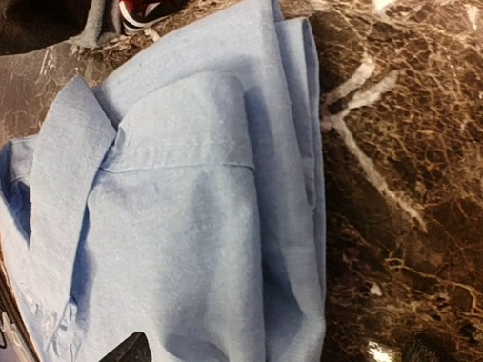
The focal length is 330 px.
### If the camera were level and pointing due north, would the grey garment at (104, 24) be toward the west or east?
west

### In an upside-down mirrored copy of this picture, flipped only top to bottom, which half holds the part of the cloth at (161, 208): right or left?
left

### If the centre marker had to be moved to sit on the grey garment at (104, 24), should the marker go left or right?
left

